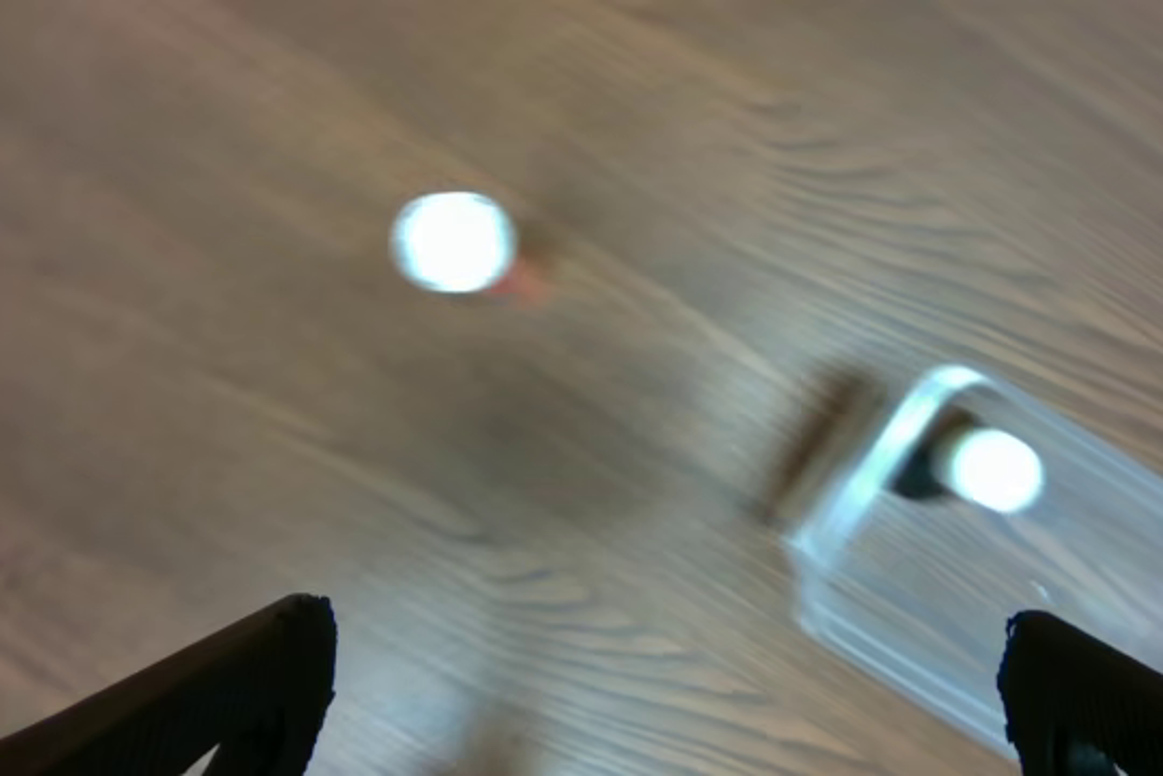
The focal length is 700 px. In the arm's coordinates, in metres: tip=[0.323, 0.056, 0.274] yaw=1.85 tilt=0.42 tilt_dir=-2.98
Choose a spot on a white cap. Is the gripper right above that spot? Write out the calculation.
White cap: at (455, 229)
Spot straight below the gripper: (636, 431)
Offset right in the picture ~ -0.063 m
Offset up in the picture ~ 0.082 m
Picture right, in the arm's axes = (cos(yaw), sin(yaw)) = (cos(1.85), sin(1.85)) = (-0.276, 0.961)
Picture up, in the arm's axes = (-sin(yaw), cos(yaw)) = (-0.961, -0.276)
Move = offset right * picture right + offset up * picture up = -0.063 * (-0.276, 0.961) + 0.082 * (-0.961, -0.276) = (-0.061, -0.083) m
Target = tip + move = (0.323, 0.056) + (-0.061, -0.083) = (0.262, -0.027) m
Distance to move = sqrt((-0.061)**2 + (-0.083)**2) = 0.103 m
Lined up (within 0.02 m)? 0.103 >= 0.02, so no
